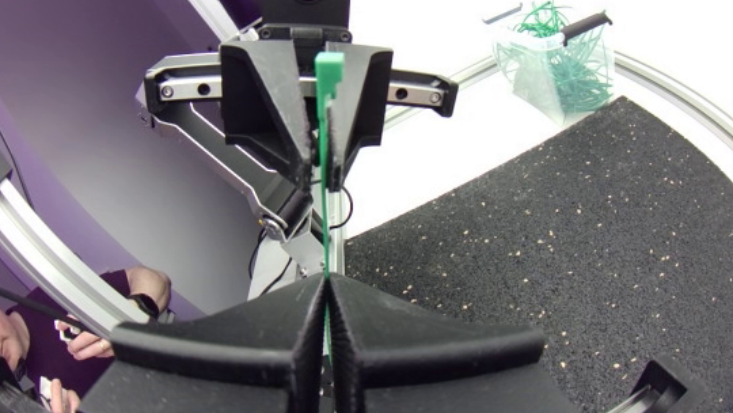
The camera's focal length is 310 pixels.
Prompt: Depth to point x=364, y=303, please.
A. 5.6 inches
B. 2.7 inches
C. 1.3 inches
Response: B

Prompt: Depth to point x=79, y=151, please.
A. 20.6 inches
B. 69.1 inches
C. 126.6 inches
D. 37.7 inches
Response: D

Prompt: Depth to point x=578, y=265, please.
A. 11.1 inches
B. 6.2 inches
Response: A

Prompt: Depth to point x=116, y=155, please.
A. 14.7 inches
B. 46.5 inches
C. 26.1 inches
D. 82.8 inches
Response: B

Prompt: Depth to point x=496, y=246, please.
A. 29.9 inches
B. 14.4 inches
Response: B

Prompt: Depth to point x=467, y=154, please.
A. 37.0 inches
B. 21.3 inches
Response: B

